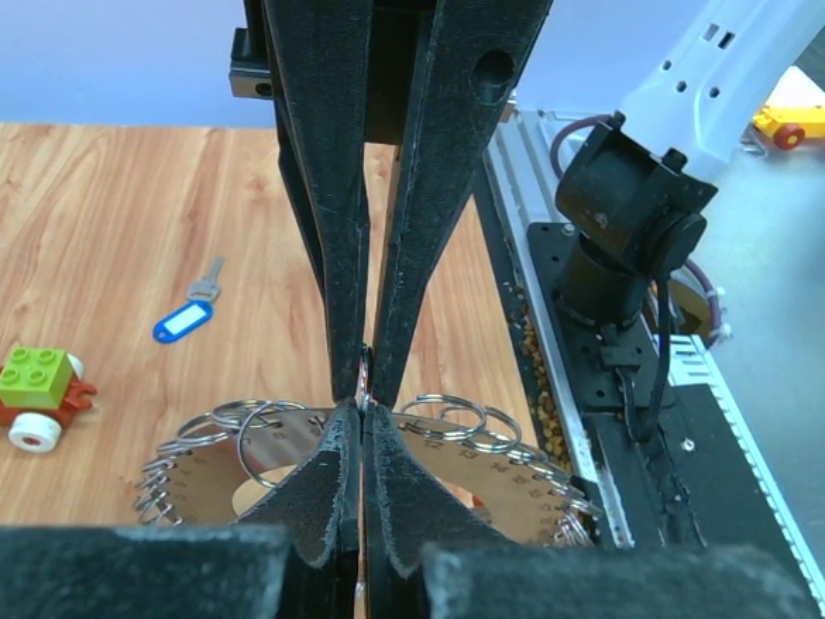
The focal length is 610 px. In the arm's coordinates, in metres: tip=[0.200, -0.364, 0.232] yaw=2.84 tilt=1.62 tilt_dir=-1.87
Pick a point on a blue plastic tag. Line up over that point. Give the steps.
Blue plastic tag: pixel (176, 325)
Going straight down, the gripper lands at: (363, 415)
Error right in the image ≈ -0.136 m
Error up in the image ≈ 0.226 m
Image right, in the arm's axes = (cos(yaw), sin(yaw)) = (cos(2.84), sin(2.84)) = (-0.955, 0.297)
Image up, in the arm's axes = (-sin(yaw), cos(yaw)) = (-0.297, -0.955)
Move = error right * image right + error up * image up = -0.136 * (-0.955, 0.297) + 0.226 * (-0.297, -0.955) = (0.063, -0.256) m
Target = tip + move = (0.200, -0.364) + (0.063, -0.256) = (0.263, -0.620) m
Length of the move = sqrt(0.063^2 + (-0.256)^2) = 0.264 m
Already lined up (within 0.02 m)? 0.264 >= 0.02, so no
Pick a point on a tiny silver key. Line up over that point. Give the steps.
Tiny silver key: pixel (202, 289)
Going straight down, the gripper lands at: (363, 415)
Error right in the image ≈ -0.125 m
Error up in the image ≈ 0.264 m
Image right, in the arm's axes = (cos(yaw), sin(yaw)) = (cos(2.84), sin(2.84)) = (-0.955, 0.297)
Image up, in the arm's axes = (-sin(yaw), cos(yaw)) = (-0.297, -0.955)
Move = error right * image right + error up * image up = -0.125 * (-0.955, 0.297) + 0.264 * (-0.297, -0.955) = (0.041, -0.289) m
Target = tip + move = (0.200, -0.364) + (0.041, -0.289) = (0.241, -0.653) m
Length of the move = sqrt(0.041^2 + (-0.289)^2) = 0.292 m
Already lined up (within 0.02 m)? 0.292 >= 0.02, so no
